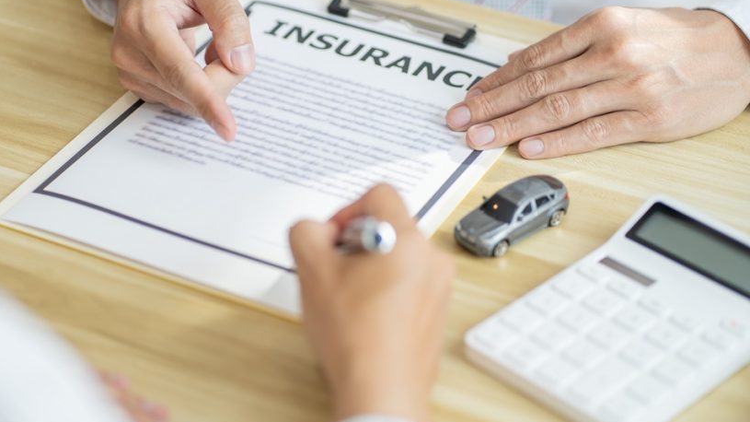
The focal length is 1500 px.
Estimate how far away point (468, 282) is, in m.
0.817
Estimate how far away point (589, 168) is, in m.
0.904
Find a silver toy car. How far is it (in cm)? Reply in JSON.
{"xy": [513, 215], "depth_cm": 83.2}
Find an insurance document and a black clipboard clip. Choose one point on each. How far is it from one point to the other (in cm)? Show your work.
Insurance document: at (276, 152), depth ≈ 89.8 cm
Black clipboard clip: at (405, 18), depth ≈ 101.9 cm
Offset in the image plane ≈ 12.8 cm
Depth offset = 101.9 - 89.8 = 12.1 cm
Distance = √(offset in the image plane² + depth offset²) = √(12.8² + 12.1²) = 17.6 cm
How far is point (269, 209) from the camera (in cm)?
85.4
